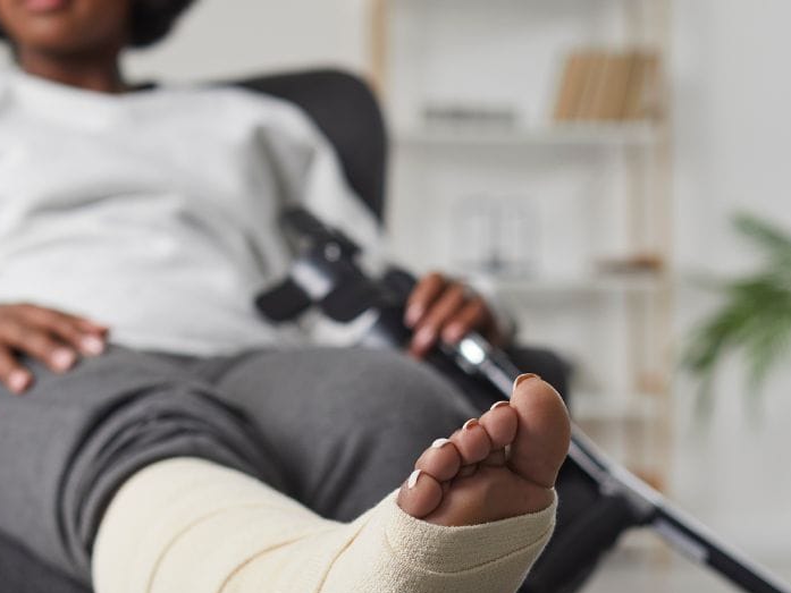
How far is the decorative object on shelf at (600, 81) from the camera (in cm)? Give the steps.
Edge pixels: (556, 87), (660, 87)
Real size ≈ 26.0 cm
Size in pixels = 660 - 556 = 104 px
Focal length ≈ 1440 px
Distance = focal length · real size / size in pixels = 1440 · 26.0 / 104 = 360.0 cm
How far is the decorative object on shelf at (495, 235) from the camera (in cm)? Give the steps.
Edge pixels: (452, 237), (538, 237)
Real size ≈ 22.7 cm
Size in pixels = 538 - 452 = 86 px
Distance = focal length · real size / size in pixels = 1440 · 22.7 / 86 = 380.1 cm
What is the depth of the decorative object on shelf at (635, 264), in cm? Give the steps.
Edge pixels: (595, 263), (666, 262)
Real size ≈ 17.5 cm
Size in pixels = √((666 - 595)² + (263 - 262)²) = 71 px
Distance = focal length · real size / size in pixels = 1440 · 17.5 / 71 = 354.9 cm
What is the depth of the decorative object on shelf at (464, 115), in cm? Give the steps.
Edge pixels: (422, 111), (518, 116)
Real size ≈ 24.2 cm
Size in pixels = √((518 - 422)² + (116 - 111)²) = 96 px
Distance = focal length · real size / size in pixels = 1440 · 24.2 / 96 = 363.0 cm
